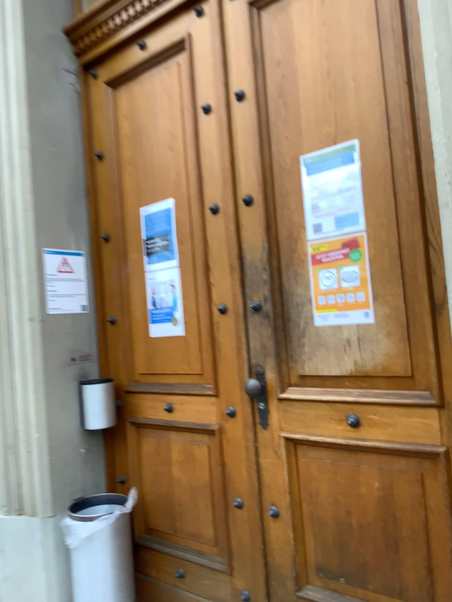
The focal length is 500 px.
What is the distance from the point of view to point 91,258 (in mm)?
2465

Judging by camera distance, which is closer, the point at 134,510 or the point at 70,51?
the point at 134,510

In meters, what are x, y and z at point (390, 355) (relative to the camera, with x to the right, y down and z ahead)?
(0.53, 0.19, 1.58)

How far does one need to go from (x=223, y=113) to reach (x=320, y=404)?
1182 millimetres

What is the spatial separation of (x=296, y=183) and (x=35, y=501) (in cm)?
175

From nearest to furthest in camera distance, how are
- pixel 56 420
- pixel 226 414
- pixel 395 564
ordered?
1. pixel 395 564
2. pixel 226 414
3. pixel 56 420

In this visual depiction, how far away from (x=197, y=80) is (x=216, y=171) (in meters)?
0.41

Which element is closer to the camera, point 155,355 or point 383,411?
point 383,411

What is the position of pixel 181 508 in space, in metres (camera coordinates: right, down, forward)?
(-0.19, 0.93, 2.16)

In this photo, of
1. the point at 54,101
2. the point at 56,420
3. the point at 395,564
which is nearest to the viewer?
the point at 395,564

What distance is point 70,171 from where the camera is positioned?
2.41m

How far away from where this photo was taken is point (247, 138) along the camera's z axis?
6.17 feet

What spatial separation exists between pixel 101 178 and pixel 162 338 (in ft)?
2.86

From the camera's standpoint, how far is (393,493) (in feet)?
5.14

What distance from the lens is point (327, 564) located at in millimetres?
1718

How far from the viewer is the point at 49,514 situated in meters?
2.18

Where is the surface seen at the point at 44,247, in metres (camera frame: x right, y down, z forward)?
(-0.82, -0.22, 2.25)

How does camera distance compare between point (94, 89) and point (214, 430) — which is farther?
point (94, 89)

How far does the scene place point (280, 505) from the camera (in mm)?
1845

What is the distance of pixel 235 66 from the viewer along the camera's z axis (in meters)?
1.93

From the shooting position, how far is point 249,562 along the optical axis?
189 centimetres

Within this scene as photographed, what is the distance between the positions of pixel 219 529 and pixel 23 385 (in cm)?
105

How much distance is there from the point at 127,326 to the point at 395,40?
1.60 metres
